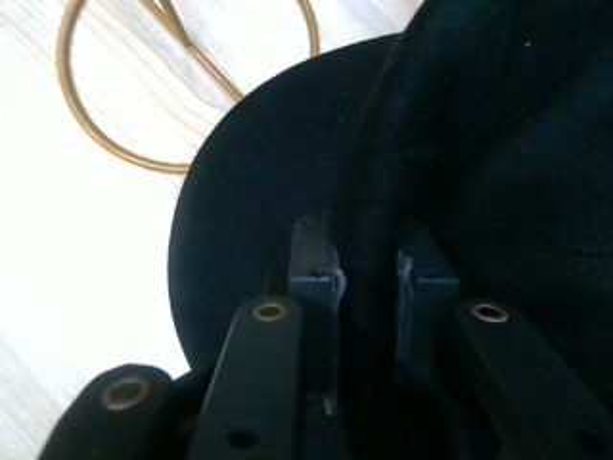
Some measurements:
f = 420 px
Checking the point at column 284, row 163 against the point at column 43, row 338, the farther from the camera turns out to be the point at column 43, row 338.
The range from the camera to the point at column 98, row 276 is 0.244 metres.
In this photo, of the point at column 110, row 399 and the point at column 408, row 326, the more distant one is the point at column 408, row 326.
From the lens, the point at column 83, row 332 is about 0.240 metres away.
The point at column 83, row 332 lies at a distance from the point at column 85, row 127 of about 0.122 metres.
